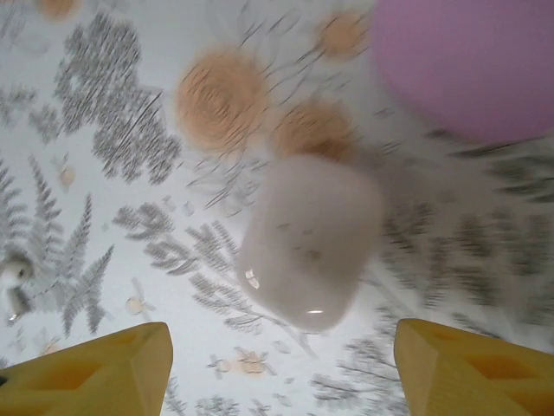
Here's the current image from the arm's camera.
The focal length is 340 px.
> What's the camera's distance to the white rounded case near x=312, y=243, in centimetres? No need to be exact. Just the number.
11
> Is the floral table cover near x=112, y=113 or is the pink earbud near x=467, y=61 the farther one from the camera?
floral table cover
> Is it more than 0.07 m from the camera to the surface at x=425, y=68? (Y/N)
Y
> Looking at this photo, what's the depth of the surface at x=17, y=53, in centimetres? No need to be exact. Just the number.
17
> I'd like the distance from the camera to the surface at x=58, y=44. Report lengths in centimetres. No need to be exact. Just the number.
16
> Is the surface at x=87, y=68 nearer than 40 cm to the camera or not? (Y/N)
Y
